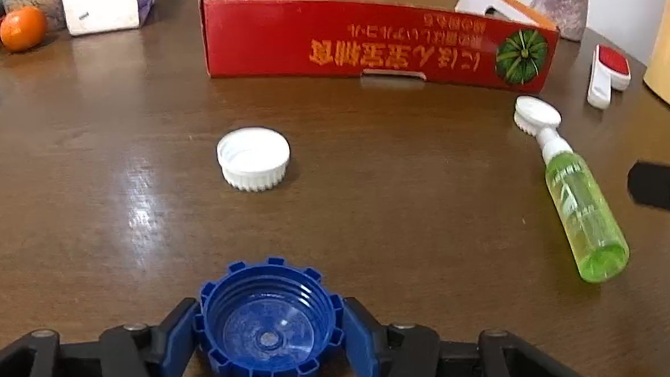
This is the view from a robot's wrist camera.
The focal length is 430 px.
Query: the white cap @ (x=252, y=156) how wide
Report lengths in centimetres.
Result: 3.9 centimetres
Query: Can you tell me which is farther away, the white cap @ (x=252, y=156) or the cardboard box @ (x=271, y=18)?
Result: the cardboard box
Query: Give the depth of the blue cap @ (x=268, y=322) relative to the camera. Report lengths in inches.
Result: 5.9 inches
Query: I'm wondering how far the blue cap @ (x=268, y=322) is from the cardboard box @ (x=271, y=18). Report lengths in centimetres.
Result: 24.8 centimetres
